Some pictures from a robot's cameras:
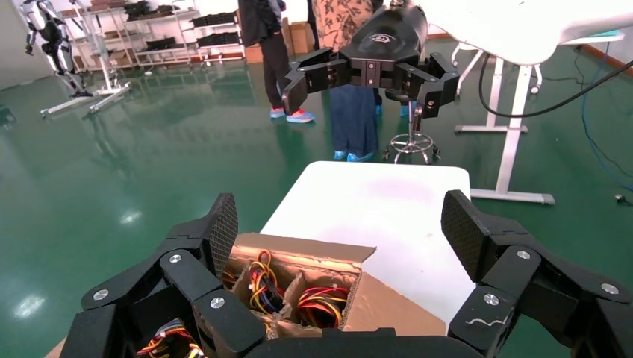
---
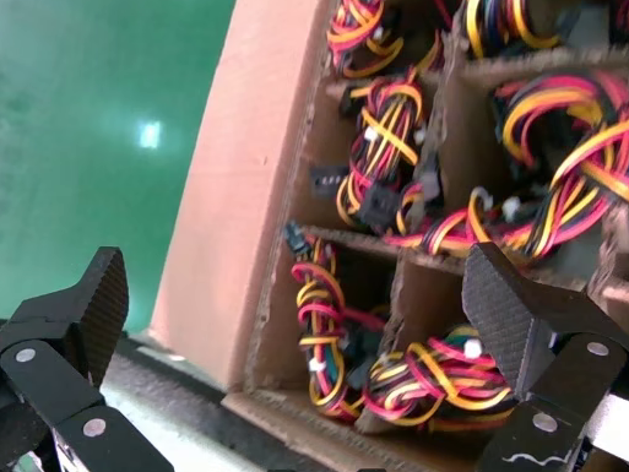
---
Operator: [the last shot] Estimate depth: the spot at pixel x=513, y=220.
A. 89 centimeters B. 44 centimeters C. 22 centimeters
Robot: C
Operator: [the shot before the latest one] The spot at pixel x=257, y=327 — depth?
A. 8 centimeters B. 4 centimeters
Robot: A
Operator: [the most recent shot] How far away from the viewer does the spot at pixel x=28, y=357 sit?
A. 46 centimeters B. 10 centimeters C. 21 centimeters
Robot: B
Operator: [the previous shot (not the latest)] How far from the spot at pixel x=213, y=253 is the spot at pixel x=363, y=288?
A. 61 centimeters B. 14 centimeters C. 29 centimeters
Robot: C
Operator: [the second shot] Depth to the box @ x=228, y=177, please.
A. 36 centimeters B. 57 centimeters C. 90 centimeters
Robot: A
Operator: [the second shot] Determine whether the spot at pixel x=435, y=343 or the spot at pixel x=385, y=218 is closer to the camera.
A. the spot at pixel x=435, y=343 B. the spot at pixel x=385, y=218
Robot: A
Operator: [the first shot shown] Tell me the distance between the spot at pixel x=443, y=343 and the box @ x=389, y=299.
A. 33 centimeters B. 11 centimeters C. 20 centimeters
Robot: A
